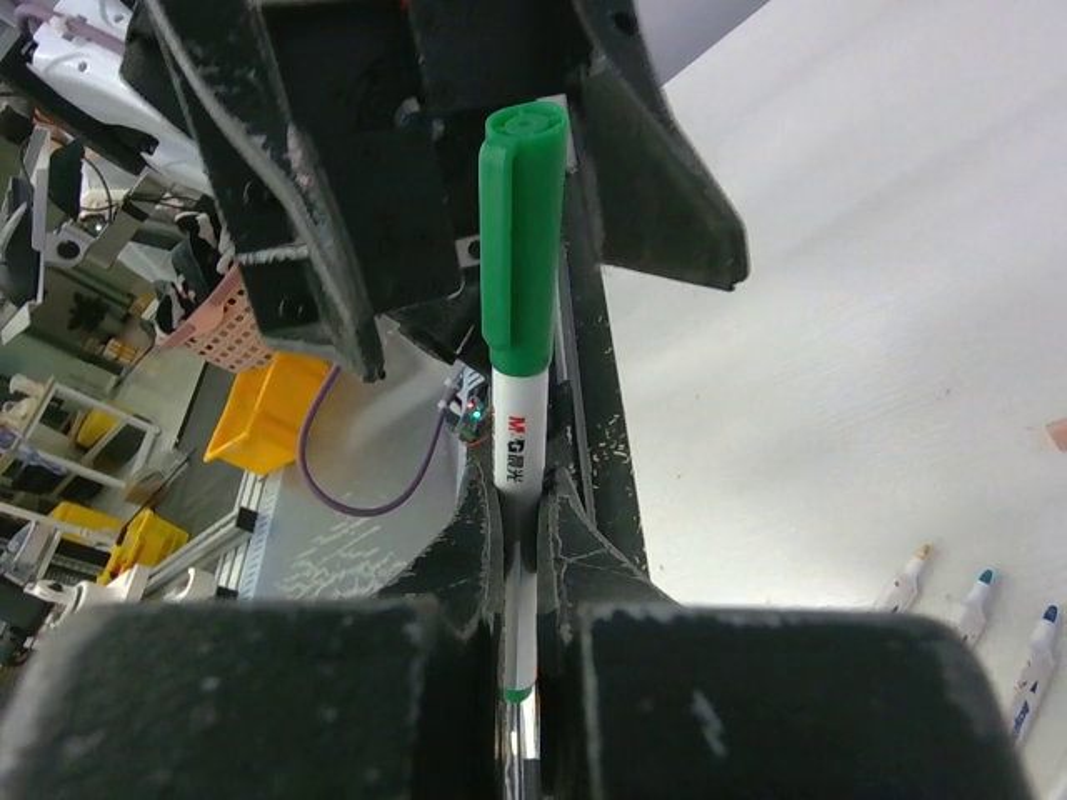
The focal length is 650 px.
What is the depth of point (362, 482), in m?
0.693
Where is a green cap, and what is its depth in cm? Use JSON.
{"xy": [524, 150], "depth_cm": 8.5}
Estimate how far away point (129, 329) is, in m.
5.172
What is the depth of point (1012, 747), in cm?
3.1
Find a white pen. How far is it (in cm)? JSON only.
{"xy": [1039, 667], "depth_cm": 25.3}
